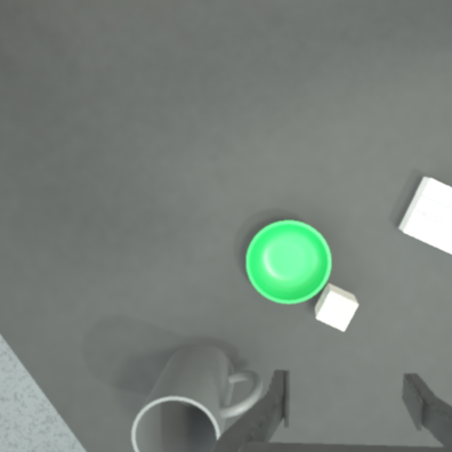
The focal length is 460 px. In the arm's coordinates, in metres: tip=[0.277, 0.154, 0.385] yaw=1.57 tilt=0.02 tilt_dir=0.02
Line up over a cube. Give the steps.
Cube: at (336, 306)
Where the gripper would land: (309, 235)
Error right in the picture ≈ 0.028 m
Error up in the picture ≈ -0.068 m
Picture right, in the arm's axes = (cos(yaw), sin(yaw)) = (cos(1.57), sin(1.57)) = (0.001, 1.000)
Picture up, in the arm's axes = (-sin(yaw), cos(yaw)) = (-1.000, 0.001)
Move = error right · picture right + error up · picture up = 0.028 · (0.001, 1.000) + (-0.068) · (-1.000, 0.001) = (0.068, 0.028) m
New position = tip + move = (0.277, 0.154) + (0.068, 0.028) = (0.345, 0.182) m
Length of the move = √(0.068² + 0.028²) = 0.074 m
Lined up before moving (within 0.02 m)? 0.074 ≥ 0.02, so no
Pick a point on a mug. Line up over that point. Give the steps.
Mug: at (182, 424)
Where the gripper would land: (309, 235)
Error right in the picture ≈ -0.124 m
Error up in the picture ≈ -0.196 m
Picture right, in the arm's axes = (cos(yaw), sin(yaw)) = (cos(1.57), sin(1.57)) = (0.001, 1.000)
Picture up, in the arm's axes = (-sin(yaw), cos(yaw)) = (-1.000, 0.001)
Move = error right · picture right + error up · picture up = -0.124 · (0.001, 1.000) + (-0.196) · (-1.000, 0.001) = (0.196, -0.124) m
New position = tip + move = (0.277, 0.154) + (0.196, -0.124) = (0.473, 0.030) m
Length of the move = √(0.196² + (-0.124)²) = 0.232 m
Lined up before moving (within 0.02 m)? 0.232 ≥ 0.02, so no
